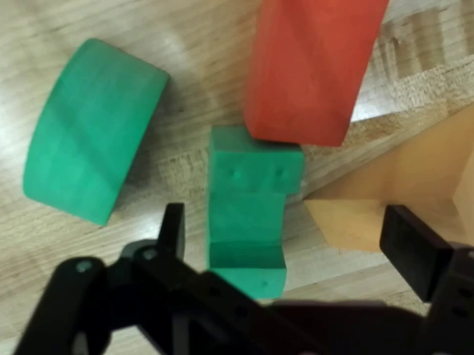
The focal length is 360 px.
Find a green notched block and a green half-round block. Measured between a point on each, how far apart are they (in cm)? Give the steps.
Green notched block: at (256, 166), depth: about 14.7 cm
Green half-round block: at (104, 96), depth: about 13.9 cm
Gap in the image plane: about 6.5 cm
Depth gap = 14.7 - 13.9 = 0.8 cm
Total distance = sqrt(gap in the image plane^2 + depth gap^2) = sqrt(6.5^2 + 0.8^2) = 6.5 cm
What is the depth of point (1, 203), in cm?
18.8
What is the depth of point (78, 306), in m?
0.089
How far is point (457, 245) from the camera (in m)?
0.131
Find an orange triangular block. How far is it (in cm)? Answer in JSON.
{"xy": [438, 175], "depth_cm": 15.2}
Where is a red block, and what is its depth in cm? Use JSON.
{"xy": [317, 33], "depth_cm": 12.5}
